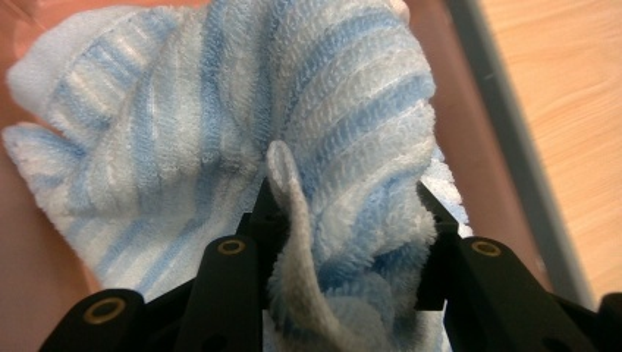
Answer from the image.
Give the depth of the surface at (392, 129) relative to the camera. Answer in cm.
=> That's 7.3 cm.
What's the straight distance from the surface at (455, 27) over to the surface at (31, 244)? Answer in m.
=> My estimate is 0.272 m.
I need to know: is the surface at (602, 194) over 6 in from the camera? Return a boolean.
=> true
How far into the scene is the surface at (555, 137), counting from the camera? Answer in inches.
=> Around 8.7 in.
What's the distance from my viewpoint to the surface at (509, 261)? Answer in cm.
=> The depth is 6.7 cm.
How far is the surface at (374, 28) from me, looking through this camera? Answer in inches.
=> 3.1 in, roughly.
